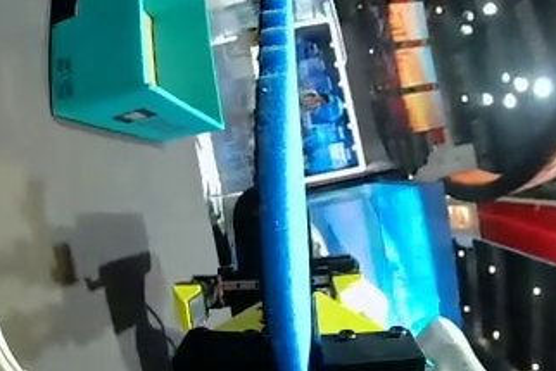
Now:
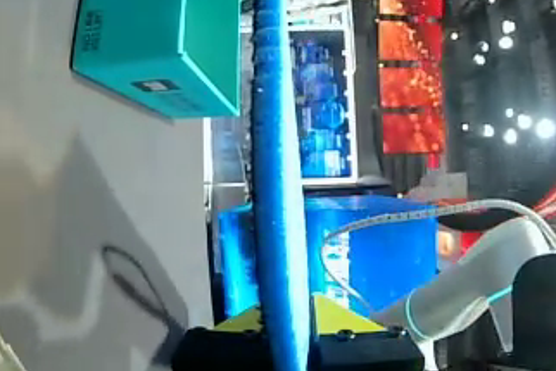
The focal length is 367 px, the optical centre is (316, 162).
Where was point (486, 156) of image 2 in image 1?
[489, 124]
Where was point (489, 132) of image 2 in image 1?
[488, 99]
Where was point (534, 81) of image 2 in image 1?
[524, 43]
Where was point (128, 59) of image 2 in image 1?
[103, 97]
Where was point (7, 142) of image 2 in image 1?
[3, 191]
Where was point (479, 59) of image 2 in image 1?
[466, 29]
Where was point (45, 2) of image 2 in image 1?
[16, 58]
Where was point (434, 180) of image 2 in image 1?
[441, 156]
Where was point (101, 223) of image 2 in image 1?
[101, 249]
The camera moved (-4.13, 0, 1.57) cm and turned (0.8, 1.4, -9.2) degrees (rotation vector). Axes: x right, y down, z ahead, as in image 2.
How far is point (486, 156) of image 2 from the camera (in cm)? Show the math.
Match in image 1: (489, 124)
Lens distortion: too large to triangulate
Estimated depth ≈ 630.1 cm
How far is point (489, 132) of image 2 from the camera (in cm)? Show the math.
Match in image 1: (488, 99)
Lens distortion: too large to triangulate
Estimated depth ≈ 614.0 cm
